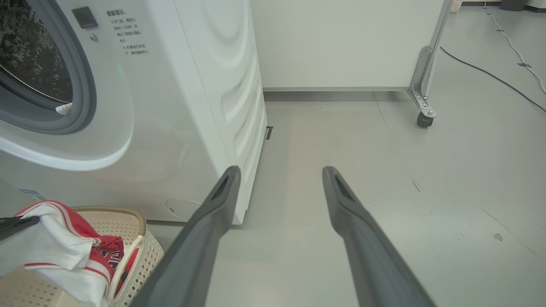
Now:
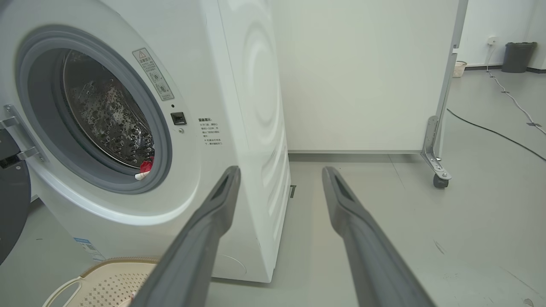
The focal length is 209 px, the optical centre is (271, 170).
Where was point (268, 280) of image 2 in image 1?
[239, 222]
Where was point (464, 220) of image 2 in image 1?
[443, 160]
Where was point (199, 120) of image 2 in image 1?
[109, 14]
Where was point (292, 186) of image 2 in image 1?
[269, 127]
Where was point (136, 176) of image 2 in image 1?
[58, 109]
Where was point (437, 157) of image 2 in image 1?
[423, 95]
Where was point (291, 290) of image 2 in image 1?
[263, 232]
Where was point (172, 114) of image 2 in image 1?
[74, 11]
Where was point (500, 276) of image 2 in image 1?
[472, 215]
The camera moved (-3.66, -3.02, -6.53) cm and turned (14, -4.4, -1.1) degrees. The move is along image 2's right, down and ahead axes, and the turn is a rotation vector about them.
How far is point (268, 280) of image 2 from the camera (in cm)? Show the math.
Match in image 1: (239, 222)
Lens distortion: small
Corrected for the turn = (239, 222) rotated by (-14, 4.4, 1.1) degrees = (251, 280)
Disparity in x = 251 − 268 = -17 px
Pixels from centre = 251 − 271 = -20 px
Depth = (focal length × move right − pixels from centre × move ahead) ÷ disparity = (209 × (-3.66) − (-20) × (-6.53)) ÷ (-17) = (-764.94 − 130.6) ÷ (-17) = -895.54 ÷ (-17) = 52.7 cm
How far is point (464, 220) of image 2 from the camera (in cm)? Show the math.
Match in image 1: (443, 160)
Lens distortion: too large to triangulate
Estimated depth ≈ 62.7 cm
